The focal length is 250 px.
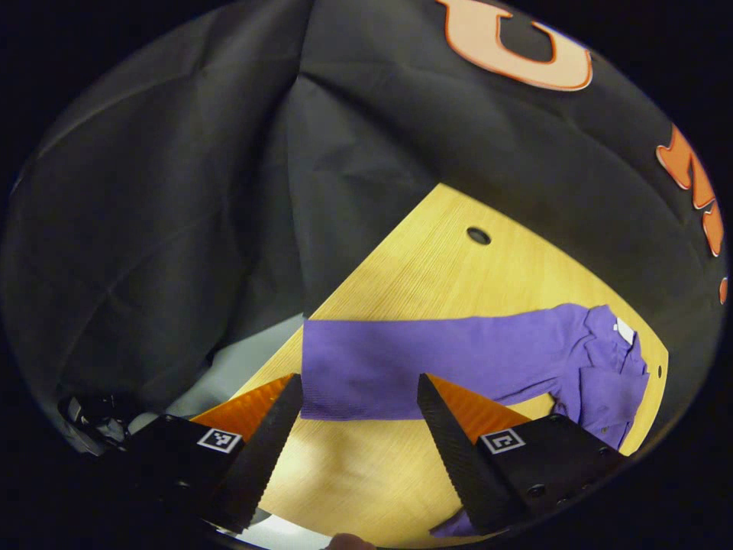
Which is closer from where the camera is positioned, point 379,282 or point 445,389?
point 445,389

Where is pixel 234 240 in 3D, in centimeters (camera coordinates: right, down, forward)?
(-38.3, -11.7, 62.7)

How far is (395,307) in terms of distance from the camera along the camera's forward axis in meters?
0.33

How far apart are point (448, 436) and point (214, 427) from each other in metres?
0.10

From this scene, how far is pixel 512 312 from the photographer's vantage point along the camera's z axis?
13.94 inches

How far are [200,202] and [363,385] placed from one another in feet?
1.86

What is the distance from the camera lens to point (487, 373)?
0.27 m

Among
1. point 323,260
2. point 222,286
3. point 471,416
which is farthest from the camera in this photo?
point 323,260

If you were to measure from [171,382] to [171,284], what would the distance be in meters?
0.51

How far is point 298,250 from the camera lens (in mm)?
813

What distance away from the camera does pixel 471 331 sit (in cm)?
31.1

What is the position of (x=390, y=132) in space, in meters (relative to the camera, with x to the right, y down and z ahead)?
(0.062, -0.403, 0.510)

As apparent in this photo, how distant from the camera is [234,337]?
91.3 cm

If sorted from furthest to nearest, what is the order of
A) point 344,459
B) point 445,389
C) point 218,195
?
1. point 218,195
2. point 344,459
3. point 445,389

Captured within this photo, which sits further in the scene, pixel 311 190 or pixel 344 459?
pixel 311 190

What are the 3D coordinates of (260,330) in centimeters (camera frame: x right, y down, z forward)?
(-47.4, 28.1, 99.8)

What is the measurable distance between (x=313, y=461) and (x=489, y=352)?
10.74 inches

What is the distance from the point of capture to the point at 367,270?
14.60 inches

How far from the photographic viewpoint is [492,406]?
0.10 meters

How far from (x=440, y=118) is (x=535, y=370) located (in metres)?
0.57

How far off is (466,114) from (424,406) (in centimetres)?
55.7

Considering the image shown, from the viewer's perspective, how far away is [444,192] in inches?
22.34

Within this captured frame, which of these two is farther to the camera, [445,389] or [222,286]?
[222,286]
